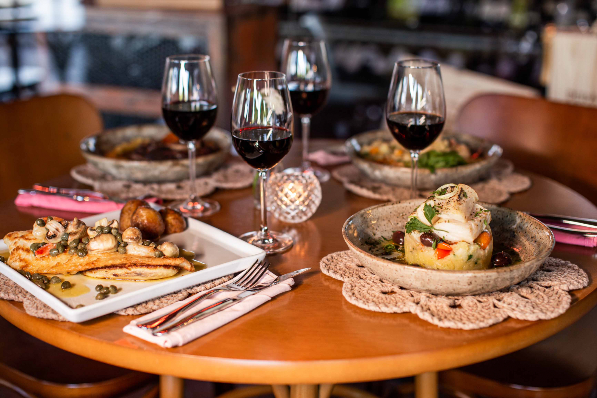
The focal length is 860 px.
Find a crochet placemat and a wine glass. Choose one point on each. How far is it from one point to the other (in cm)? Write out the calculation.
Crochet placemat: pixel (460, 307), depth: about 93.3 cm
Wine glass: pixel (262, 139), depth: about 106.0 cm
Difference across the image: about 29.2 cm
Depth difference = 106.0 - 93.3 = 12.7 cm
Total distance = sqrt(difference across the image^2 + depth difference^2) = sqrt(29.2^2 + 12.7^2) = 31.8 cm
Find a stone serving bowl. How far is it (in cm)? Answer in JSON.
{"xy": [447, 279], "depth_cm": 91.1}
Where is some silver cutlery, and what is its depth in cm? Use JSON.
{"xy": [221, 304], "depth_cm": 93.5}
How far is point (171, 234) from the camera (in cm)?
111.5
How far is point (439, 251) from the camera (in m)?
0.940
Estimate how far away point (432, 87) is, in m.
1.157
